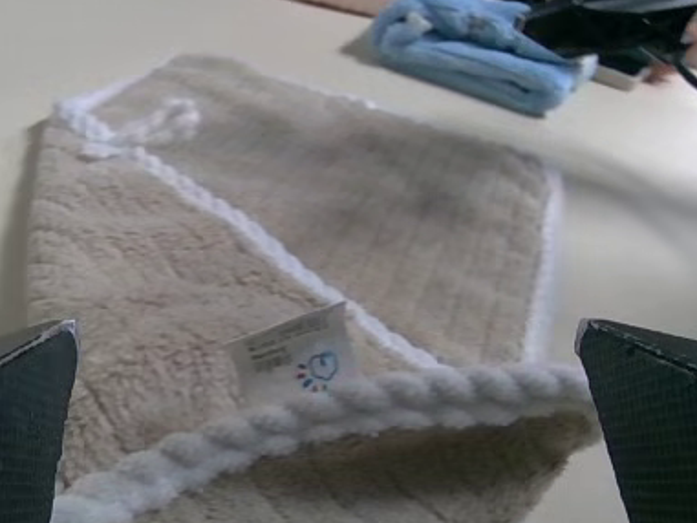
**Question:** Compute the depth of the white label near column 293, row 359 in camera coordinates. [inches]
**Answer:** About 6.1 inches.

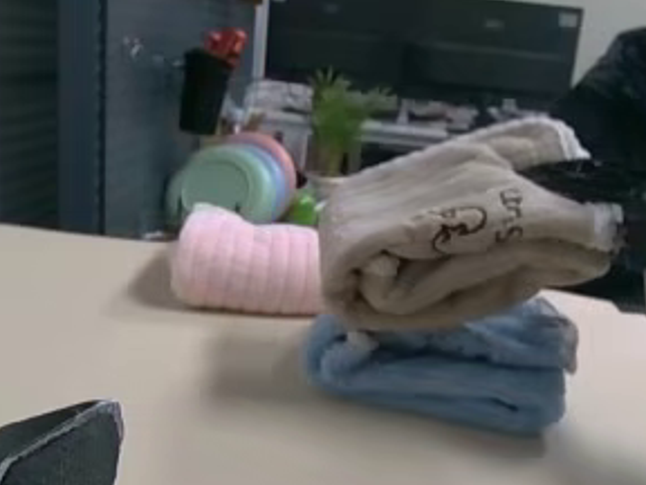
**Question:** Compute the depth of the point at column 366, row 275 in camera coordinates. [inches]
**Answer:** About 17.4 inches.

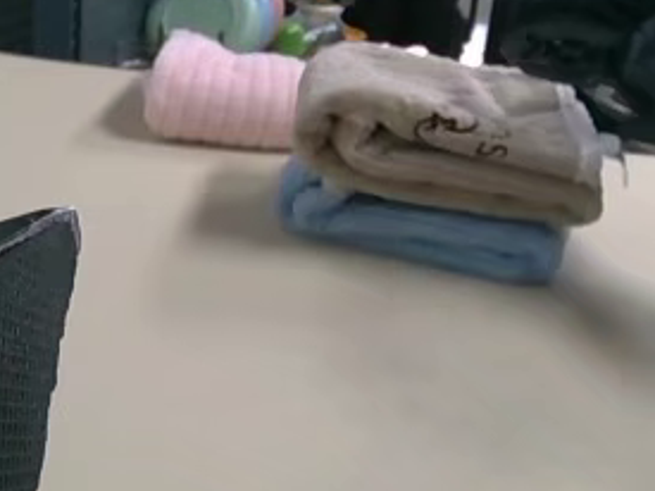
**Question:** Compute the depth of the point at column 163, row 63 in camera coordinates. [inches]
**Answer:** About 23.6 inches.

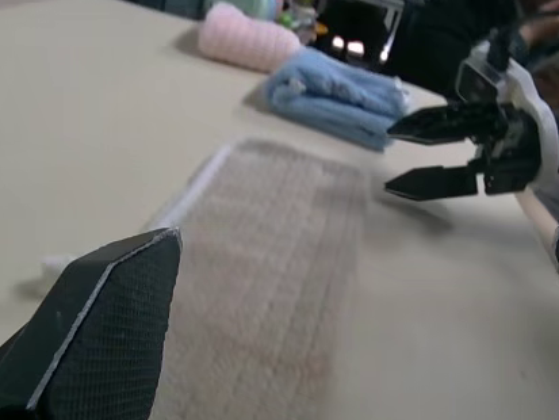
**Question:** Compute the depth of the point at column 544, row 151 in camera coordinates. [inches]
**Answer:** About 13.7 inches.

